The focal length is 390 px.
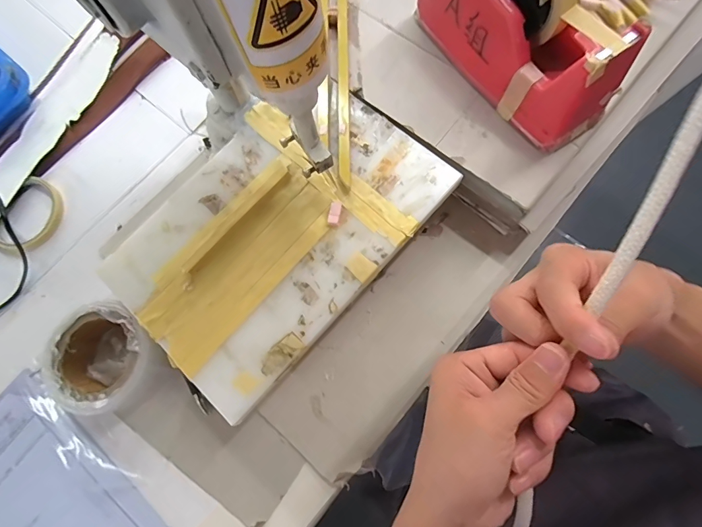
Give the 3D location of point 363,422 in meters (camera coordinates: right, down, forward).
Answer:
(0.012, 0.151, 0.375)

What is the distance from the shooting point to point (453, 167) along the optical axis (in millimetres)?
367

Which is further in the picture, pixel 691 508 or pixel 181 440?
pixel 181 440

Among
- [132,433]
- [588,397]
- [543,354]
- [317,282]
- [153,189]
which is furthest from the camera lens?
[588,397]

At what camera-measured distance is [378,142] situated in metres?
0.380

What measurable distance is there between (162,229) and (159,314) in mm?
81

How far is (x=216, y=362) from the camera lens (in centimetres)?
33.9

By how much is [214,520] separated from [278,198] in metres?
0.301

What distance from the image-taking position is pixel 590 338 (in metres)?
0.203

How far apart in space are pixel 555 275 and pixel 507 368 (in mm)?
62

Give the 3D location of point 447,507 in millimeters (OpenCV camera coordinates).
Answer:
(54, 135, 218)

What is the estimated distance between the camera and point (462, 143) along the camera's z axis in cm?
37.3

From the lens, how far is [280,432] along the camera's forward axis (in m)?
0.374

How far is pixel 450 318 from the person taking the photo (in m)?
0.396

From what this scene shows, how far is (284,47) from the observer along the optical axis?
203 millimetres

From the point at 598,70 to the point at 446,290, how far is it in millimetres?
221

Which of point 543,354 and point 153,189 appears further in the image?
point 153,189

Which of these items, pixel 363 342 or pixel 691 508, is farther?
pixel 363 342

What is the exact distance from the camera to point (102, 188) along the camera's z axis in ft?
1.522

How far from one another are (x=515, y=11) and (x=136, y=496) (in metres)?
0.532

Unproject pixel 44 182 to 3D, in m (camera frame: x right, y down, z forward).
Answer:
(-0.357, -0.094, 0.459)

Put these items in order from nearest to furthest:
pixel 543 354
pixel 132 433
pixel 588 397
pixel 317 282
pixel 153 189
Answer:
pixel 543 354
pixel 317 282
pixel 132 433
pixel 153 189
pixel 588 397

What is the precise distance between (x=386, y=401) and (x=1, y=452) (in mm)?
383
